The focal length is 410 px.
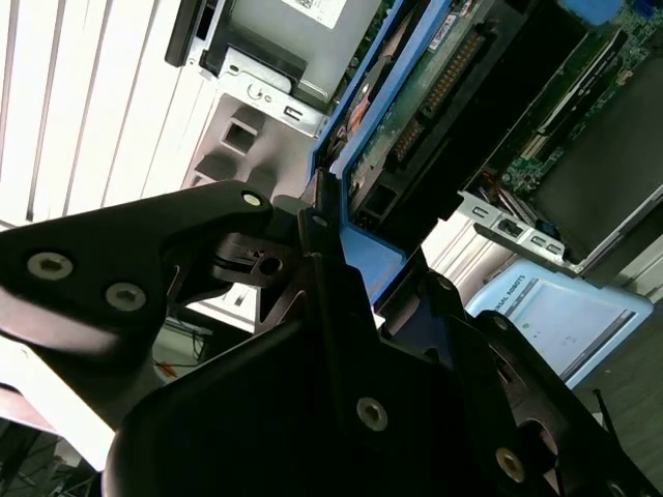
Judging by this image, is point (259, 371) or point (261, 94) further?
point (261, 94)

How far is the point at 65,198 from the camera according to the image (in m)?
0.49

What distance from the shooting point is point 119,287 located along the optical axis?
0.228ft

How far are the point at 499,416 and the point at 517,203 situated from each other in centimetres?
37.7

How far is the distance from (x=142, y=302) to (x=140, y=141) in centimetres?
43.7

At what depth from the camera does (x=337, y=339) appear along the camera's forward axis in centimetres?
7.6

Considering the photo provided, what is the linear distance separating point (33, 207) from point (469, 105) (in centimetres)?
55.4

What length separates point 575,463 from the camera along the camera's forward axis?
0.09 meters

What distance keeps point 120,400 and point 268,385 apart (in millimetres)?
23

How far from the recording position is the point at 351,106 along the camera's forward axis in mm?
207

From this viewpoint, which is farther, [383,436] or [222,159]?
[222,159]

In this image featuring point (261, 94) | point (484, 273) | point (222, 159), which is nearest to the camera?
point (261, 94)

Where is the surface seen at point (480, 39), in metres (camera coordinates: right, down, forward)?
(0.041, -0.056, 0.110)

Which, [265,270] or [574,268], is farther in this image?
[574,268]

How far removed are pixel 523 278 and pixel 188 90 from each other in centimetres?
43.0

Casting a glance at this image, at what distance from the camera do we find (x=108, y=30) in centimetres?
39.1

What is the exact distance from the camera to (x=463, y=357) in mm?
90

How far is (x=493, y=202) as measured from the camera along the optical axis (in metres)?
0.30

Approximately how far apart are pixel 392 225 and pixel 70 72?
0.43 meters

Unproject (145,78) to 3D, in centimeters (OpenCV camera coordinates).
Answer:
(-18.8, -17.1, 41.3)

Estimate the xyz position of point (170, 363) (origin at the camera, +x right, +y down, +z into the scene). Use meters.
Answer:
(-0.624, 0.460, 1.592)

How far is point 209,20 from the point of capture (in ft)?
0.78

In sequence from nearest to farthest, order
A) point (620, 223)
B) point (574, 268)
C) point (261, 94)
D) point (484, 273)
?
point (261, 94) → point (620, 223) → point (574, 268) → point (484, 273)
